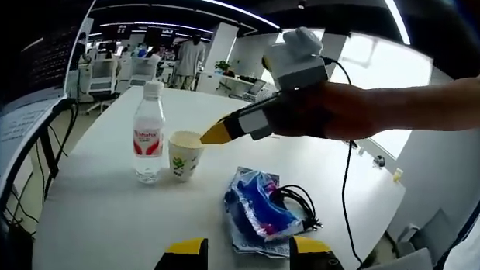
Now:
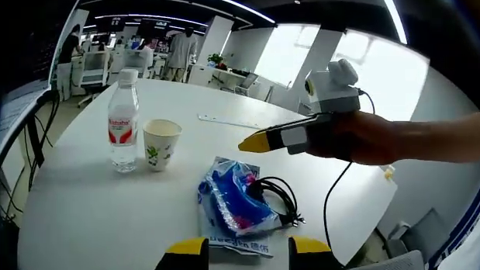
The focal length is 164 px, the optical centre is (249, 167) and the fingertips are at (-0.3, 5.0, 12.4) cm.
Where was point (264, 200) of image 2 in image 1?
[286, 207]
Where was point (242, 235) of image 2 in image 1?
[270, 240]
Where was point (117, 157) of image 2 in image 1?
[142, 168]
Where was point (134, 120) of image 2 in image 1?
[161, 132]
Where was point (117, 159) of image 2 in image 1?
[141, 170]
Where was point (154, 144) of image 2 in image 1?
[181, 156]
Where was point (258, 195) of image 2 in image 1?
[280, 203]
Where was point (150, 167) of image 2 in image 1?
[176, 177]
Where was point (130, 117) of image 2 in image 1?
[158, 129]
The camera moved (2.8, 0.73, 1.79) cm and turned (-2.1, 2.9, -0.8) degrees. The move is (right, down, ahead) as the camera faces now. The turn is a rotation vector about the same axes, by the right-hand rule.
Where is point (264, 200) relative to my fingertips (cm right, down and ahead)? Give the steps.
Same point in image 1: (286, 207)
Lens distortion: too large to triangulate
Depth ≈ 29.1 cm
Right of the camera ≈ 2.8 cm
Down from the camera ≈ 6.0 cm
Offset = (right, down, depth) - fingertips = (2.8, 6.0, 29.1) - (-0.3, 5.0, 12.4) = (3.1, 1.0, 16.7) cm
Is that point where the fingertips would close? no
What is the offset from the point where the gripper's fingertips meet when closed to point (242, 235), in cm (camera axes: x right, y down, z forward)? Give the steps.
Same point in image 1: (270, 240)
Lens distortion: too large to triangulate
Depth ≈ 21.2 cm
Right of the camera ≈ -0.9 cm
Down from the camera ≈ 9.4 cm
Offset = (right, down, depth) - fingertips = (-0.9, 9.4, 21.2) - (-0.3, 5.0, 12.4) = (-0.6, 4.4, 8.8) cm
Is that point where the fingertips would close? no
